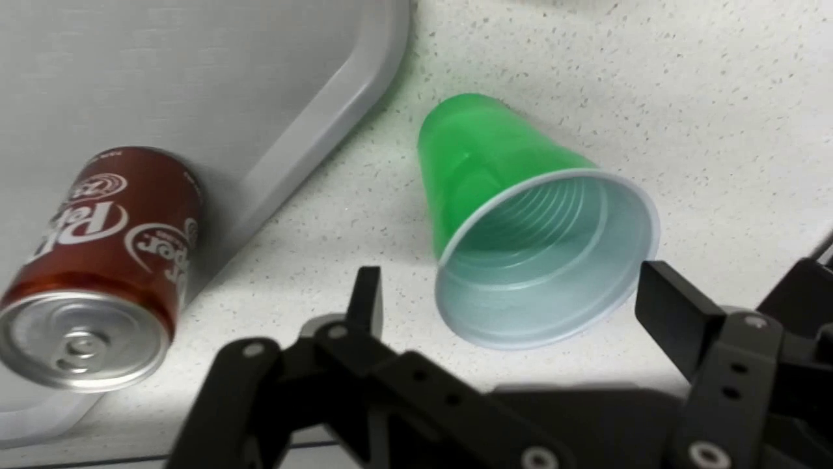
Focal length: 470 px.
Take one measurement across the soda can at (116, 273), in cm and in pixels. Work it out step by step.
Actual size ~ 11.3 cm
Edge pixels: (45, 386), (185, 165)
Size in pixels = sqrt((185 - 45)**2 + (386 - 165)**2) = 262 px
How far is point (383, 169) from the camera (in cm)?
27.9
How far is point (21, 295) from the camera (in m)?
0.156
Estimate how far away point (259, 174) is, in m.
0.255
